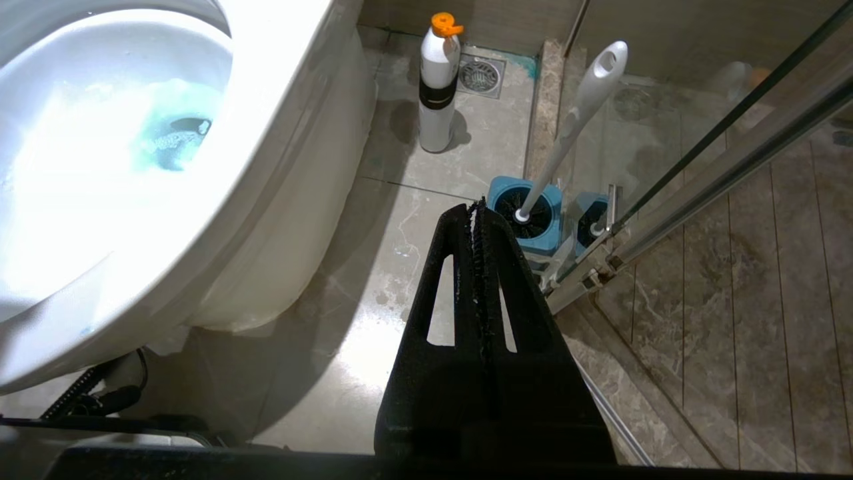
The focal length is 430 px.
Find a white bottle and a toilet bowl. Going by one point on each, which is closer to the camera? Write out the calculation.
White bottle: at (440, 47), depth ≈ 59.5 cm
Toilet bowl: at (188, 104), depth ≈ 53.6 cm
Comparison: 53.6 < 59.5
Answer: toilet bowl
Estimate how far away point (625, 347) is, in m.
0.659
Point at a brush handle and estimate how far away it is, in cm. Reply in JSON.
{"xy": [600, 82], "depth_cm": 34.2}
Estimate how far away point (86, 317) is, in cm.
28.3
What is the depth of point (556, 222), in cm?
56.4
